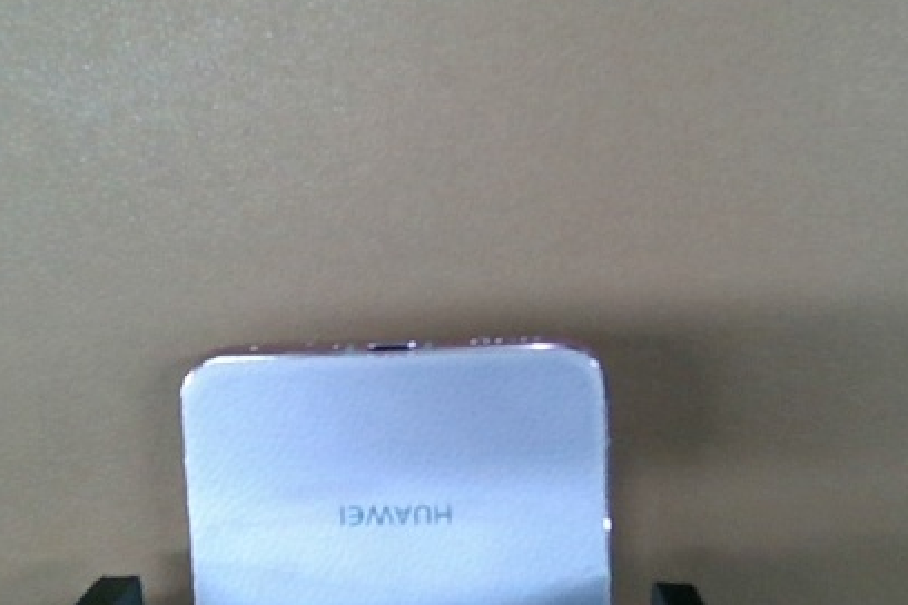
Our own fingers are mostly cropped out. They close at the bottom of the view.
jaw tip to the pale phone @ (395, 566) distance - 2.5 centimetres
